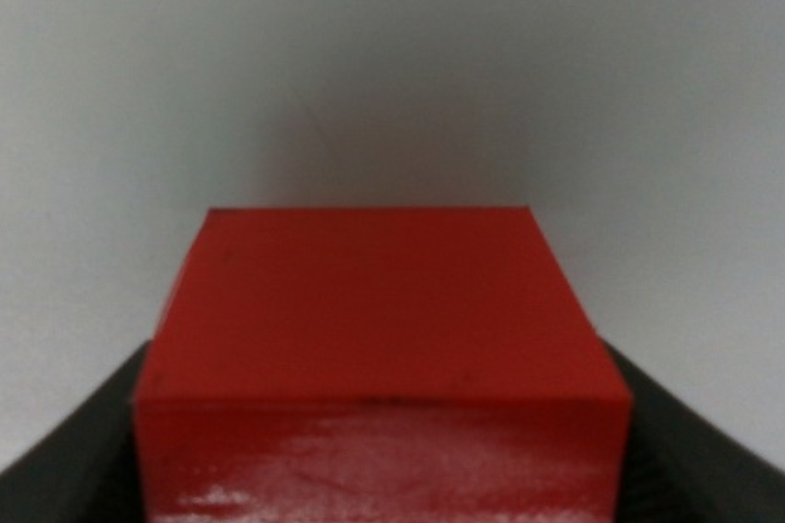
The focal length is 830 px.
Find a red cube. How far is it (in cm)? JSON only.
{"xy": [382, 395], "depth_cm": 8.5}
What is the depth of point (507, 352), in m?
0.093
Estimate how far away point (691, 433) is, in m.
0.096
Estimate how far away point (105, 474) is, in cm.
8.7
